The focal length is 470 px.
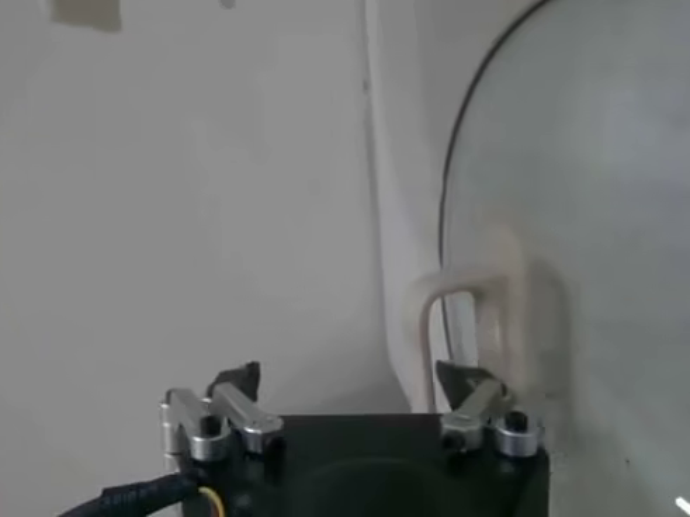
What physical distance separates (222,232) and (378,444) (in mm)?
433

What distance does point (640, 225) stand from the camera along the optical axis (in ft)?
0.51

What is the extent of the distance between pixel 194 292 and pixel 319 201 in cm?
19.3

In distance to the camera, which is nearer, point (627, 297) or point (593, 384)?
point (627, 297)

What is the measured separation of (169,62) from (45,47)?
0.12 meters

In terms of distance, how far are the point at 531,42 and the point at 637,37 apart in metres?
0.06

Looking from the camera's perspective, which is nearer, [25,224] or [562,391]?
[562,391]

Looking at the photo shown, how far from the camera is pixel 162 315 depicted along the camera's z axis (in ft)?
1.88

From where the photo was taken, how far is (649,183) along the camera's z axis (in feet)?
0.49

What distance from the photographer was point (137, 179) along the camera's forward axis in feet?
1.67

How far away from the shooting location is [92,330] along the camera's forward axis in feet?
1.84

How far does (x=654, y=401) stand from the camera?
6.39 inches

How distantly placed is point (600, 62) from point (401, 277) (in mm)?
348

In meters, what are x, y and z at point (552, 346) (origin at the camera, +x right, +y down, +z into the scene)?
(0.094, 0.040, 0.214)

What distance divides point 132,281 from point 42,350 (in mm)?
151

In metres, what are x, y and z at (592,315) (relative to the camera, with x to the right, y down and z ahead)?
(0.096, 0.022, 0.184)

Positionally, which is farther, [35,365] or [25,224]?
[35,365]

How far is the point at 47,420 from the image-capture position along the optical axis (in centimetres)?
59.5

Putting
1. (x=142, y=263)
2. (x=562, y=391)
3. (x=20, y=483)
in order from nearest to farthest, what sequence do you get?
(x=562, y=391) < (x=142, y=263) < (x=20, y=483)

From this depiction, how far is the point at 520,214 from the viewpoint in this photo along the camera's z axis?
0.737 feet

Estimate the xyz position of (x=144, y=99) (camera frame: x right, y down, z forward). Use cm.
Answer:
(-21.3, -16.9, 48.2)

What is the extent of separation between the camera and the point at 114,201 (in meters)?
0.51

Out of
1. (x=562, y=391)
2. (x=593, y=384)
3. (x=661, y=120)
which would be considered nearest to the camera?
(x=661, y=120)
